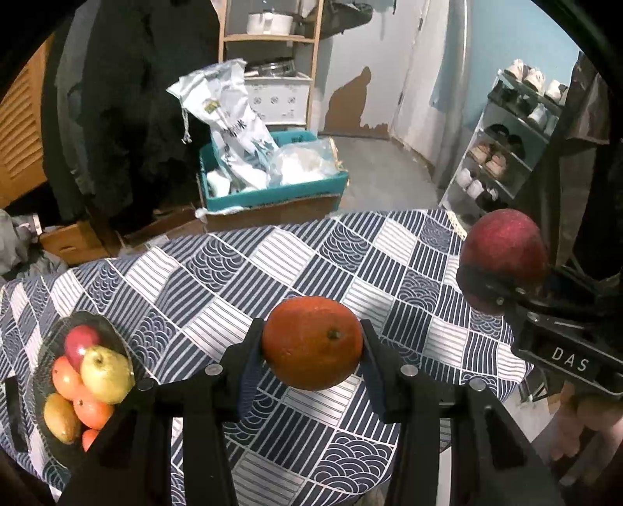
1. After rotating the image a quarter turn to the right, would the red apple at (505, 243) sit below or above the orange at (312, 341)?
(1) above
(2) below
2
2. If the image is rotated 180 degrees, which side of the red apple does the orange at (312, 341) end up on: left or right?
(1) right
(2) left
1
